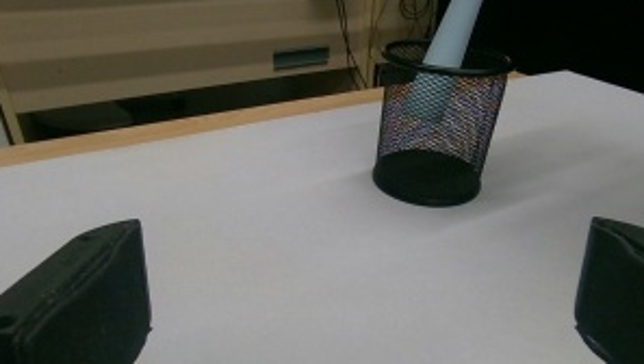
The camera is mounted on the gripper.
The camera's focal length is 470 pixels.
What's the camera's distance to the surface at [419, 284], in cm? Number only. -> 26.2
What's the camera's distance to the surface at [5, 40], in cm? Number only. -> 116.6
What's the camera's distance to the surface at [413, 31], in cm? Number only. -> 178.0
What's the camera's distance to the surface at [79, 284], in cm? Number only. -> 6.8
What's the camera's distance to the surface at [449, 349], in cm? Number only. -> 22.2
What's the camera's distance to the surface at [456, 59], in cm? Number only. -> 33.6
